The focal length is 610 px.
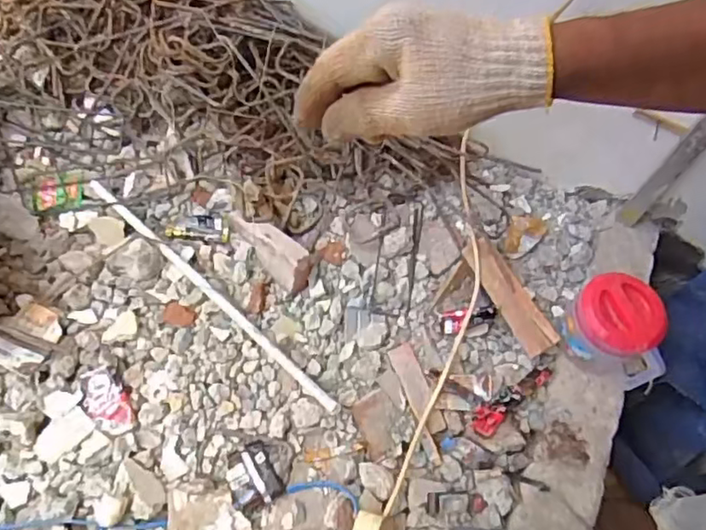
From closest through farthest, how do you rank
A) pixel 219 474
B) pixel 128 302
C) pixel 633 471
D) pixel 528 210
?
1. pixel 219 474
2. pixel 128 302
3. pixel 528 210
4. pixel 633 471

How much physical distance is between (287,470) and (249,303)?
0.295 meters

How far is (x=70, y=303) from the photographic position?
1090 mm

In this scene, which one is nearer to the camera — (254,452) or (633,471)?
(254,452)

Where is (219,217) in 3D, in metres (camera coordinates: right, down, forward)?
(-0.258, -0.092, 1.185)

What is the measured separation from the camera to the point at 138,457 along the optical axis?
972 mm

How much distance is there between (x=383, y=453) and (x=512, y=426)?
222mm

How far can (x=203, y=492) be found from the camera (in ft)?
3.138

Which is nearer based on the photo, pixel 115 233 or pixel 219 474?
pixel 219 474

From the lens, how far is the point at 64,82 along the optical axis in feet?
4.149

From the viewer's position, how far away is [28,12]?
1301mm

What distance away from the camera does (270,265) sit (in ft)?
3.782

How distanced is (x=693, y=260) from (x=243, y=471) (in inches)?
39.86

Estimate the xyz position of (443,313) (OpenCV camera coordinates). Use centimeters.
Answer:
(17.0, 9.1, 114.9)

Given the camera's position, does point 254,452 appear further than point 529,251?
No

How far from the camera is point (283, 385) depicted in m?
1.060

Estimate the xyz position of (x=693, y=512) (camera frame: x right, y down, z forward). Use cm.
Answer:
(38.7, 28.1, 70.5)

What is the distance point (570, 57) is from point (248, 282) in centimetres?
86.1

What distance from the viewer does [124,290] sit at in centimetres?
111.2

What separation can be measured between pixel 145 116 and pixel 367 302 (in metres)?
0.597

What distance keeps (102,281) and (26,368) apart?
0.191 meters

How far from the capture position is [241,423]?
1027mm

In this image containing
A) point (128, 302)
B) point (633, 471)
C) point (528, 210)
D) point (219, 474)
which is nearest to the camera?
point (219, 474)
